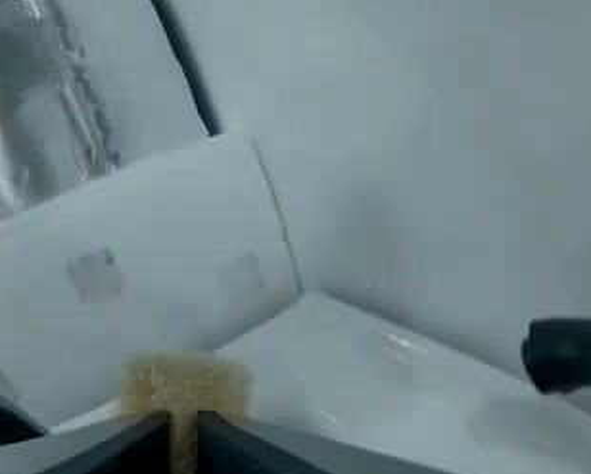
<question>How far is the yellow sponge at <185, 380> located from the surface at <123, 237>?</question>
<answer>24.9 cm</answer>
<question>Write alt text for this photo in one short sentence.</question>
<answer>A robot gripper holds a sponge near the corner where pale surfaces meet.</answer>
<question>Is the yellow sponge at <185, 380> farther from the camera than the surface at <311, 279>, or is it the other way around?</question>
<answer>the surface at <311, 279></answer>
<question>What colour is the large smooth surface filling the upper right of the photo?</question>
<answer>White or pale grey</answer>
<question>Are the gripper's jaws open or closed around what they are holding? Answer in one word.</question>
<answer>Closed</answer>
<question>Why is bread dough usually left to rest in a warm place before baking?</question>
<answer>The warmth helps the yeast make gas so that the dough rises.</answer>
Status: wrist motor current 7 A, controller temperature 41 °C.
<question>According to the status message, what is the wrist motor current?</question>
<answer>The wrist motor current is 7 A.</answer>
